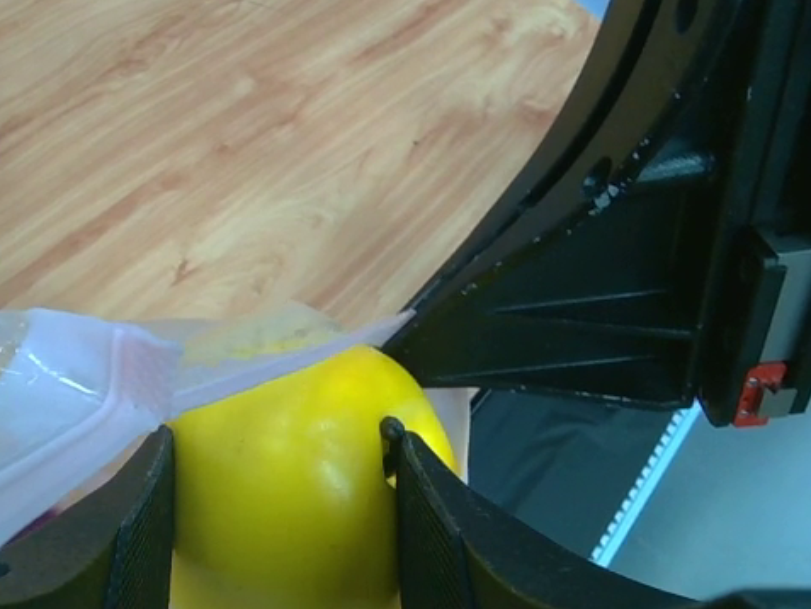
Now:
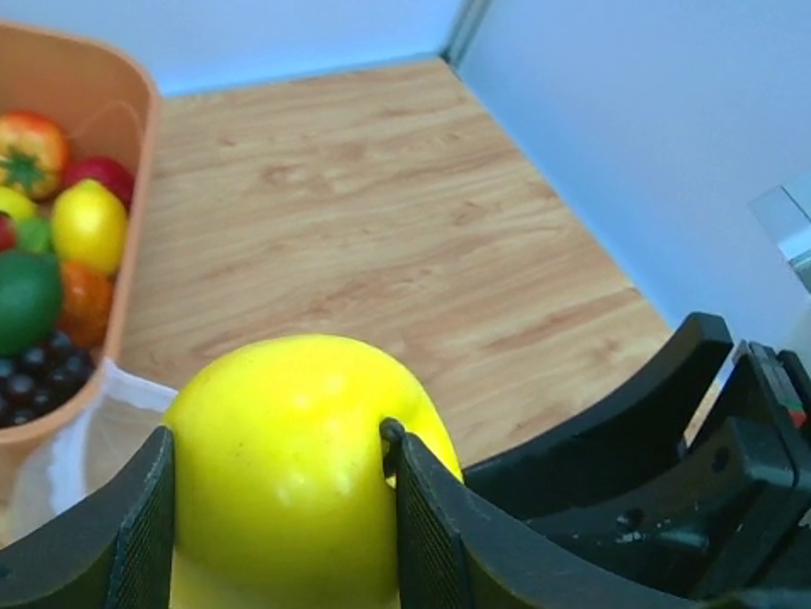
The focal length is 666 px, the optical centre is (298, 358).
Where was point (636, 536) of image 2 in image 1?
moved
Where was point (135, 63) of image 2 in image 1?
out of view
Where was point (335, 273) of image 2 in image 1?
[138, 10]
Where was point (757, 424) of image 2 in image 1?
moved
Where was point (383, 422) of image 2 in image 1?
moved
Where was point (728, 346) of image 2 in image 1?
moved
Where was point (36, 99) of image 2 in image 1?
out of view
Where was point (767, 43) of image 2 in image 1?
out of view
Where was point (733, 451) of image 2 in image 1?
moved
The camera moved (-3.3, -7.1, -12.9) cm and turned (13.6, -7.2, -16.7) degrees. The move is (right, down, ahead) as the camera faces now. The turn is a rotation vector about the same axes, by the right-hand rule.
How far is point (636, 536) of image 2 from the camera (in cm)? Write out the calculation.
Match in image 1: it moved, so can't triangulate
Estimated depth ≈ 19.3 cm
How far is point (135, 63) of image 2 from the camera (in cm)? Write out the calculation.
Match in image 1: out of view, so can't triangulate
Estimated depth ≈ 56.0 cm
